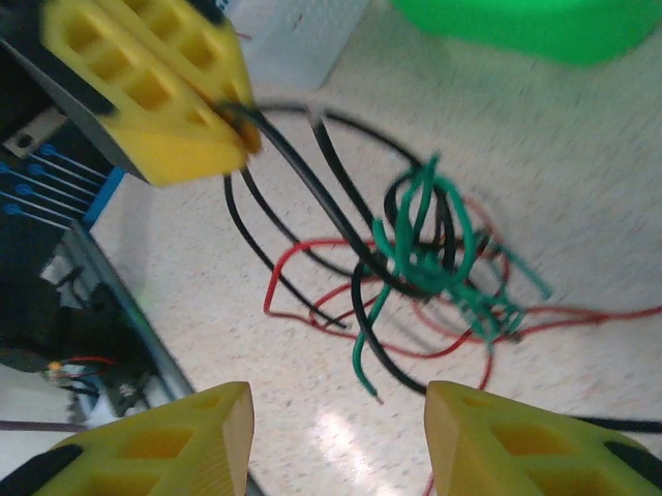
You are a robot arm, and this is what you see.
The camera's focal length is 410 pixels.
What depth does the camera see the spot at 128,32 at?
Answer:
about 114 mm
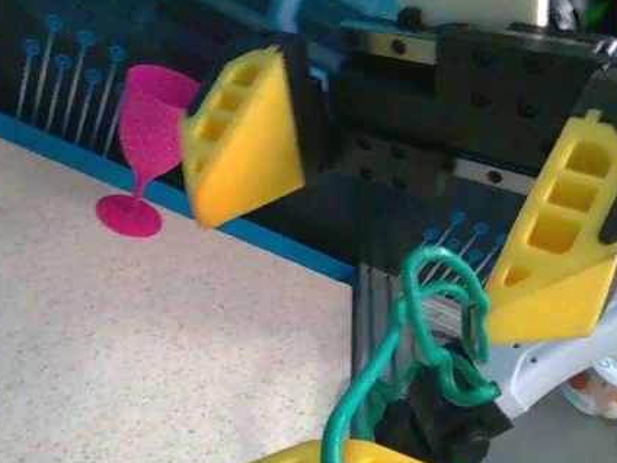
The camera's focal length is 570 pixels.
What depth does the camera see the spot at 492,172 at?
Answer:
about 208 mm
